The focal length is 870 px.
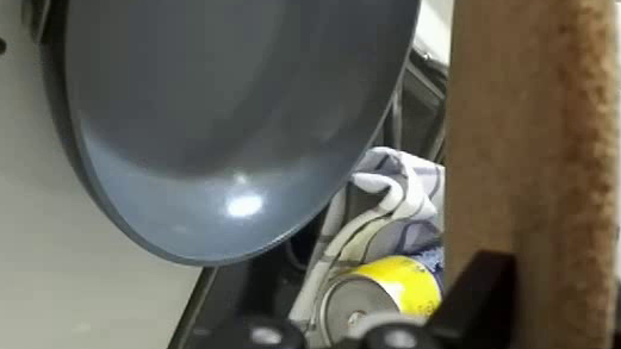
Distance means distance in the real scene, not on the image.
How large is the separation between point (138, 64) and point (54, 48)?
0.08m

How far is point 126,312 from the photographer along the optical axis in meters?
0.41

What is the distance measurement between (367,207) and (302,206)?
0.403 feet

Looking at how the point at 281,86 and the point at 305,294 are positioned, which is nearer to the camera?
the point at 281,86

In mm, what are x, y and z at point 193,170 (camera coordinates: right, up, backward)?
(-52, 1, -400)

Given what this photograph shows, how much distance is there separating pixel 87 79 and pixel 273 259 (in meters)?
0.18

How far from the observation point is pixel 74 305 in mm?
378

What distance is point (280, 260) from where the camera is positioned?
1.599 feet

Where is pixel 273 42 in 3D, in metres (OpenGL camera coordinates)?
(-0.017, 0.062, -0.417)

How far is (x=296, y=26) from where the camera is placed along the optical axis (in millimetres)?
425

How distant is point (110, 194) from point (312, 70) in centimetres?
15.4

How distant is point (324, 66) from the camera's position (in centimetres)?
43.9

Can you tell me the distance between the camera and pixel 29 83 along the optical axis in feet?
1.06

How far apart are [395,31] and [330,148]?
0.216 feet

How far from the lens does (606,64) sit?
0.395ft

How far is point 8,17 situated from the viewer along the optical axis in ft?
1.01

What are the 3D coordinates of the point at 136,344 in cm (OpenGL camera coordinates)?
(-8.2, -8.1, -41.7)

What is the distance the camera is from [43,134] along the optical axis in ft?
1.10

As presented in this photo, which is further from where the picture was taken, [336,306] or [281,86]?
[336,306]

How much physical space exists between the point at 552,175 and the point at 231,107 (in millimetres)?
295
